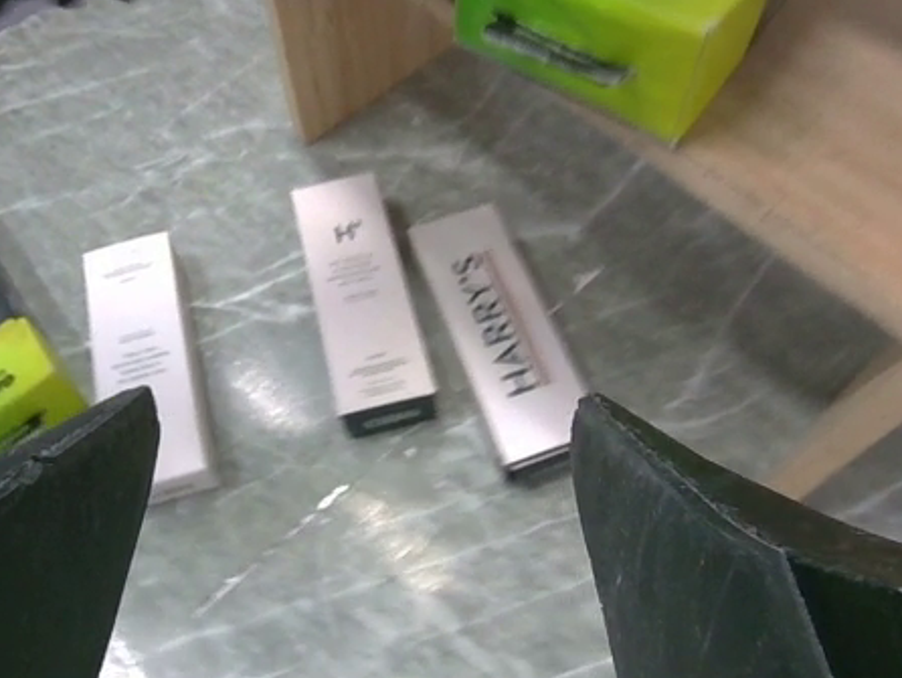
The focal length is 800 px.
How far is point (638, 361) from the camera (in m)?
0.484
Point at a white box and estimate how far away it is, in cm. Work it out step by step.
Location: (381, 375)
Edges: (319, 315), (407, 293)
Size in the image = √((407 − 319)² + (315 − 293)²) = 91 px
Real size ≈ 5.4 cm
Distance = focal length × real size ÷ size in the image = 800 × 5.4 ÷ 91 = 47.5 cm
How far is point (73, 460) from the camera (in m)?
0.112
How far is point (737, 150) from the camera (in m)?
0.288
